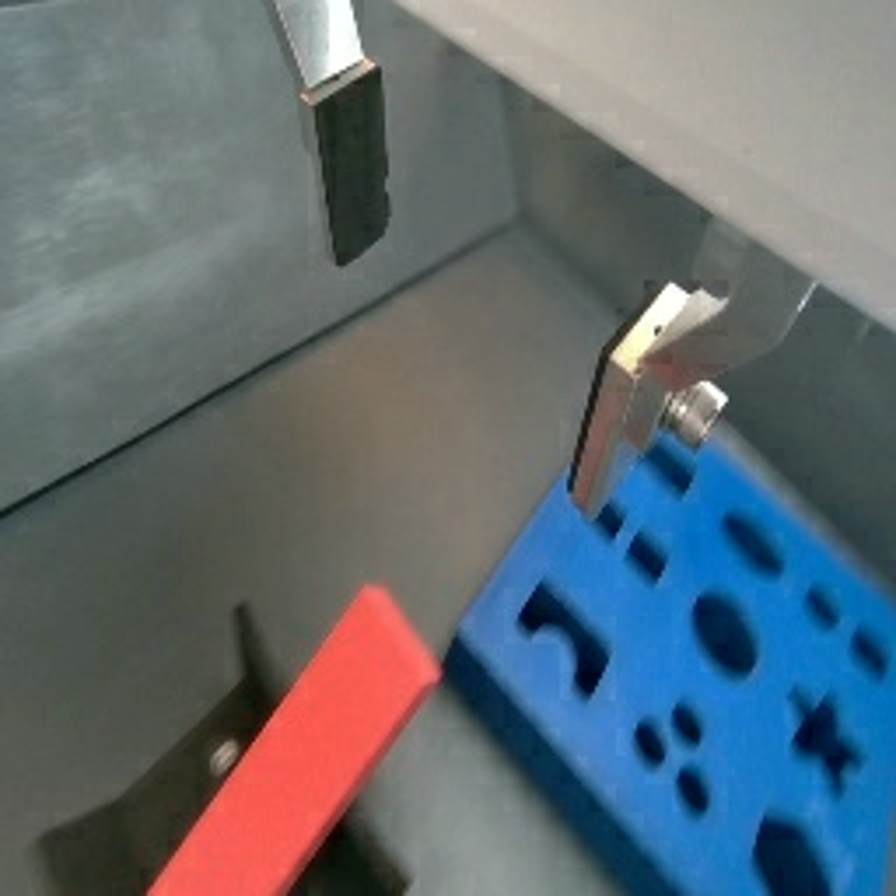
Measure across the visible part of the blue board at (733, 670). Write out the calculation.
Real size ≈ 24.2 cm
Opposite edges: (582, 836), (838, 557)
Apparent size = √((838 − 582)² + (836 − 557)²) = 379 px
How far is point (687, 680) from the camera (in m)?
0.313
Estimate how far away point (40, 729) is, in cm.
28.0
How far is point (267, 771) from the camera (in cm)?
22.5
